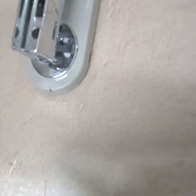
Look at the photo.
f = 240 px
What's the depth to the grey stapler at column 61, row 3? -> 11.3 cm
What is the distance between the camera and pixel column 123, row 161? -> 12.3 cm
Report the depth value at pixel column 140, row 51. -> 12.5 cm
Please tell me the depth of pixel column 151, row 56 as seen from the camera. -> 12.3 cm
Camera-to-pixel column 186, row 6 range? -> 12.1 cm
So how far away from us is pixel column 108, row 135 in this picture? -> 12.5 cm
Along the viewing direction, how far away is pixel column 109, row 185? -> 12.3 cm
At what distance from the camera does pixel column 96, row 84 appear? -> 13.0 cm
